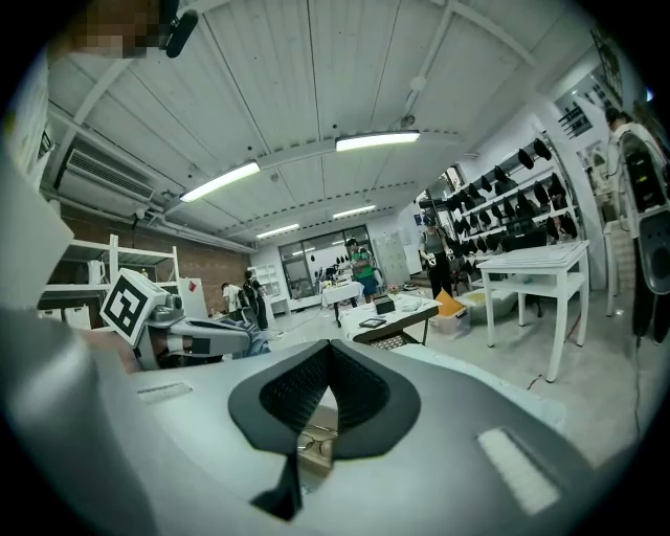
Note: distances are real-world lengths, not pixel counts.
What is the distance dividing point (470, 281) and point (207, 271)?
18.527 ft

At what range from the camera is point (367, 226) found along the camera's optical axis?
487.4 cm

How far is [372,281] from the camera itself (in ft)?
9.283

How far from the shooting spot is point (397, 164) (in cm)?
288.7

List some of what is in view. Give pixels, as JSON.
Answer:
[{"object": "glasses", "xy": [309, 445]}]

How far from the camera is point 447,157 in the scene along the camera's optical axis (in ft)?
8.446

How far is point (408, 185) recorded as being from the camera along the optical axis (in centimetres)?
384.6

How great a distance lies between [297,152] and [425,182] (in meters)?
3.509

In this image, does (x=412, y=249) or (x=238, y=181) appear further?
(x=412, y=249)

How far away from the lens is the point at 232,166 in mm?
1914

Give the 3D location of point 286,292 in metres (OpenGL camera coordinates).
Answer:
(-1.404, -0.829, -4.564)

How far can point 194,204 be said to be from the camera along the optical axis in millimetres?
2353

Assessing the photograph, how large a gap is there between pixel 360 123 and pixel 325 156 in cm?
79.8

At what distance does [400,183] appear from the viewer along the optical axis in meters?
3.783

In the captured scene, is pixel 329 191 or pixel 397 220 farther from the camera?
pixel 397 220

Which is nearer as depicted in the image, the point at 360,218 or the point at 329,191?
the point at 329,191

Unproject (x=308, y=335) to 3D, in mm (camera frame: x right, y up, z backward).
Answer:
(-477, -1339, -2827)

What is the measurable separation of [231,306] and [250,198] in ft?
7.326
